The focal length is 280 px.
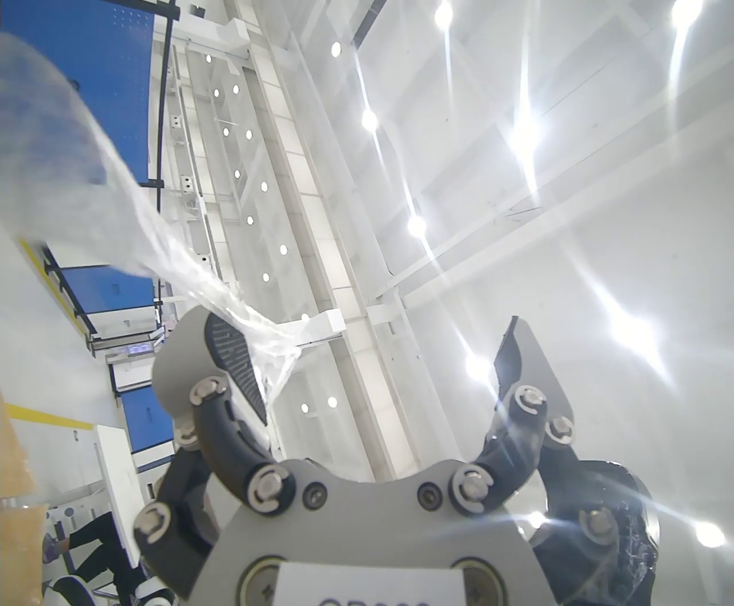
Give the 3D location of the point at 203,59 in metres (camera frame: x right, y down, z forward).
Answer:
(-5.601, -7.926, 8.316)

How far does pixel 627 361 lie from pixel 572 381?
86.6cm

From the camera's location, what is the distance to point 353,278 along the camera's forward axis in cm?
652.5

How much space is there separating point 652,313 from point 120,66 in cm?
620.2

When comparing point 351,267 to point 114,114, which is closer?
point 114,114

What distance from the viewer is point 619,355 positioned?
4022mm

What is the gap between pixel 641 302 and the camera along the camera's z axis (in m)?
3.757

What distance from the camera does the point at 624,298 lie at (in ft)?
12.748

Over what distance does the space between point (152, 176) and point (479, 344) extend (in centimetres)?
529.4

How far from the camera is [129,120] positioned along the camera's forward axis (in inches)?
72.83

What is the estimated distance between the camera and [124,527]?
1032mm

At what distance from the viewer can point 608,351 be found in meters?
4.104

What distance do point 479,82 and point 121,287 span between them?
615.9 cm

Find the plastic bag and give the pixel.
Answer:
(63, 171)

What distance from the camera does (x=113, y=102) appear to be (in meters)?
1.693

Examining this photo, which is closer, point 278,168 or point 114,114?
point 114,114

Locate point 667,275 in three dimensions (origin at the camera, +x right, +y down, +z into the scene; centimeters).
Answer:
(405.1, -37.8, 349.5)
